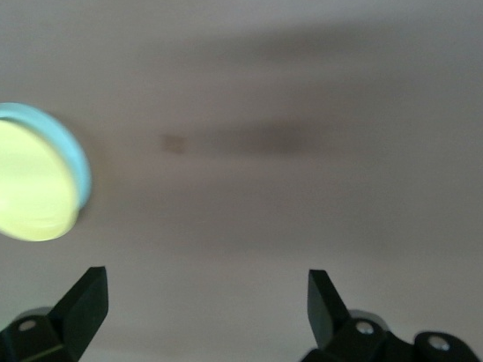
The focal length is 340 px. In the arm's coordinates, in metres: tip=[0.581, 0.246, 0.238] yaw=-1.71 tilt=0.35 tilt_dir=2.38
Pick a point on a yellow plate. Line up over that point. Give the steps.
Yellow plate: pixel (11, 177)
Spot straight below the gripper: (266, 122)
Error right in the image ≈ -0.336 m
Error up in the image ≈ -0.088 m
Image right, in the arm's axes = (cos(yaw), sin(yaw)) = (cos(-1.71), sin(-1.71)) = (-0.139, -0.990)
Image up, in the arm's axes = (-sin(yaw), cos(yaw)) = (0.990, -0.139)
Move = error right × image right + error up × image up = -0.336 × (-0.139, -0.990) + (-0.088) × (0.990, -0.139) = (-0.040, 0.345) m
Target = tip + move = (0.581, 0.246) + (-0.040, 0.345) = (0.541, 0.591) m
Length of the move = √((-0.040)² + 0.345²) = 0.347 m
Lined up before moving (within 0.02 m)? 0.347 ≥ 0.02, so no
